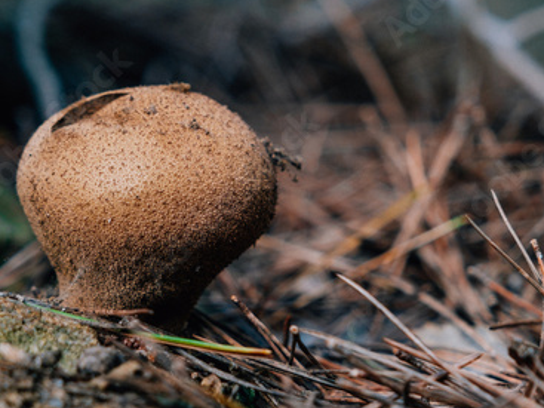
Give me the range from the camera to the puffball mushroom seen at (146, 198).
=> 134 mm
Give me the range from the camera to the surface at (89, 190).
=> 134 mm
Give me the range from the camera to the surface at (95, 109).
=> 148 mm
Give me the range from the camera to the surface at (175, 264).
=> 141 mm
Give me the range from the camera to the surface at (151, 211).
=> 135 mm
